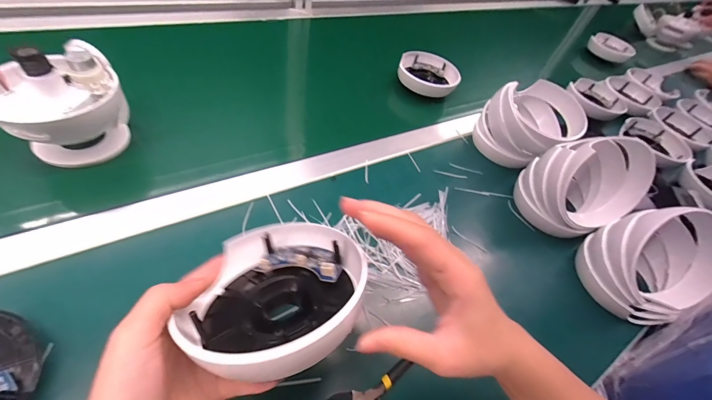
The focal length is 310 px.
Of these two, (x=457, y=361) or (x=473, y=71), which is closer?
(x=457, y=361)

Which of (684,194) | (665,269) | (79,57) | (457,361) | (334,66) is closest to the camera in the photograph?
(457,361)

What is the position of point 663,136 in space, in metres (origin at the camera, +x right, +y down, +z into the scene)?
(0.608, -0.125, 0.616)

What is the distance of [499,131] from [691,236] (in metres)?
0.253

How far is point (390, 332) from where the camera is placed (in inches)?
7.23

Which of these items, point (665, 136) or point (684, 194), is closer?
point (684, 194)

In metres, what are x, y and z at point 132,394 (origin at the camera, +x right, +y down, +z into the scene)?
(-0.102, 0.088, 0.141)

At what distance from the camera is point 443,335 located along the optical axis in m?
0.179

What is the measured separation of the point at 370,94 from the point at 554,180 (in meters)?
0.721

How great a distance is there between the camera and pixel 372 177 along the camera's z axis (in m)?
0.430

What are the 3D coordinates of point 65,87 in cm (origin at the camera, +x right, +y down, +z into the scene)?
(-31.1, -12.1, 33.3)

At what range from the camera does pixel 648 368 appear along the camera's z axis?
328 millimetres

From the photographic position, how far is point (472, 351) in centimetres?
17.6

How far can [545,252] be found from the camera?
41.2 centimetres

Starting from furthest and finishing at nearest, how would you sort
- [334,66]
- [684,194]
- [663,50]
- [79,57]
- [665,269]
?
[663,50]
[334,66]
[684,194]
[665,269]
[79,57]

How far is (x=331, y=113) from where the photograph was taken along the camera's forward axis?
3.452ft

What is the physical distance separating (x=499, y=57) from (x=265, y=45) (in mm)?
1025

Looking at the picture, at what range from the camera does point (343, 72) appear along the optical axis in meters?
0.981

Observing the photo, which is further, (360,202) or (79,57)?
(79,57)

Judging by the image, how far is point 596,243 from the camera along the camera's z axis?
1.235 feet

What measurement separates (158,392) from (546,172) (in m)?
0.438

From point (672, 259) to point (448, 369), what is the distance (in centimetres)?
40.7

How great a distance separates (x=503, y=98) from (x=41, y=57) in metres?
0.547
